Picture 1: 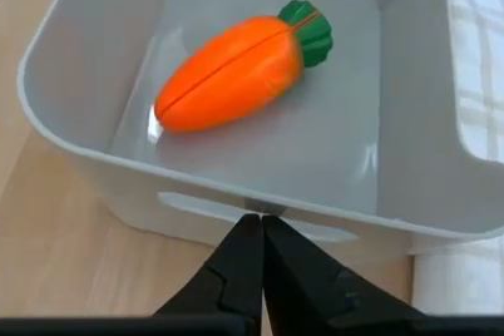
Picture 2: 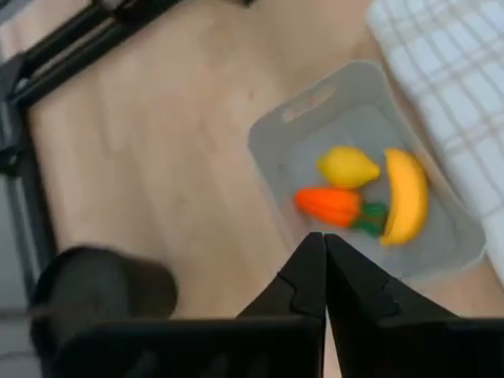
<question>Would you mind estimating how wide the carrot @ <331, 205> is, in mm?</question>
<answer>35</answer>
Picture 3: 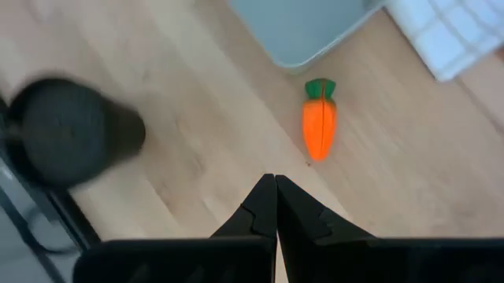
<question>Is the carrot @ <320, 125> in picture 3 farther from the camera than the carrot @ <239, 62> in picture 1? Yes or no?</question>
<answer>yes</answer>
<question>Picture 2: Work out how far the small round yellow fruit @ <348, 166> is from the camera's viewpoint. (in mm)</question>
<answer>326</answer>
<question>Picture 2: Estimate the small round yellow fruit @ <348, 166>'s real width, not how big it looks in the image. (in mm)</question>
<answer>45</answer>
